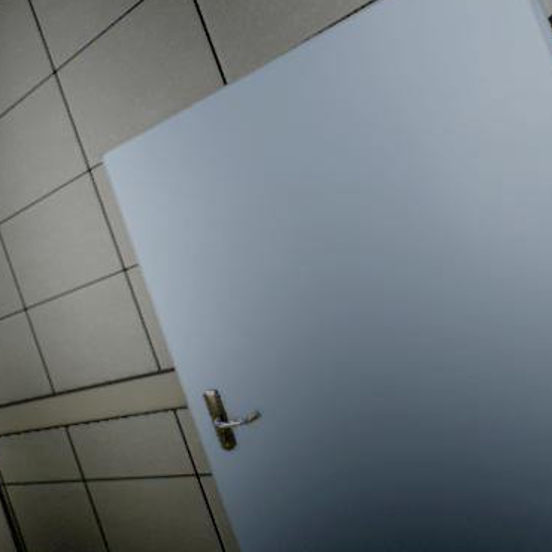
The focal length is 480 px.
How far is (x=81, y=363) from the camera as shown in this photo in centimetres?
243

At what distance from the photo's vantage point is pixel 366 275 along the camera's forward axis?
1.48m

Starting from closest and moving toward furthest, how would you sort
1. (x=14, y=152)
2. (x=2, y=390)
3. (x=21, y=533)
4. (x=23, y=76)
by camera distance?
1. (x=23, y=76)
2. (x=14, y=152)
3. (x=2, y=390)
4. (x=21, y=533)

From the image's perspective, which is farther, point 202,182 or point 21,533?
point 21,533

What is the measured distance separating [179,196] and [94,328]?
3.33 ft

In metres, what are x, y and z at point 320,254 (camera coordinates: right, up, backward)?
(0.13, 0.08, -1.52)

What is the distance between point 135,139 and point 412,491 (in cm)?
149

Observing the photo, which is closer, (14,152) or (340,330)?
(340,330)

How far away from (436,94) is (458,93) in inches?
2.2

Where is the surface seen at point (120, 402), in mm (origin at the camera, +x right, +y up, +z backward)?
(-744, -584, -2276)

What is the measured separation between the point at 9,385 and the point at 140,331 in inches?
46.4

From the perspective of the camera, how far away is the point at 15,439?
2857 millimetres

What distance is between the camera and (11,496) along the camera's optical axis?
9.89 ft

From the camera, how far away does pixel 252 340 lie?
1.68 meters

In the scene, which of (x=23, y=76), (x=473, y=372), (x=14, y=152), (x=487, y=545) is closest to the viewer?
(x=473, y=372)

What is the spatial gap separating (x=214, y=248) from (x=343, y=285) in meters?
0.47

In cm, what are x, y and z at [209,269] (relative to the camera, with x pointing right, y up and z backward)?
(-24, 3, -168)

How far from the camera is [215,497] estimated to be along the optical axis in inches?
86.7

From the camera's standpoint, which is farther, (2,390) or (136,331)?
(2,390)

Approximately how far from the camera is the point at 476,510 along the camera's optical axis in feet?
4.98

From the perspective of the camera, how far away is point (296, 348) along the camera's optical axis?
1.62 meters

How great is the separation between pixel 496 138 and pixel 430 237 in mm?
313

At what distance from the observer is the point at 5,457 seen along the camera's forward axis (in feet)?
9.69
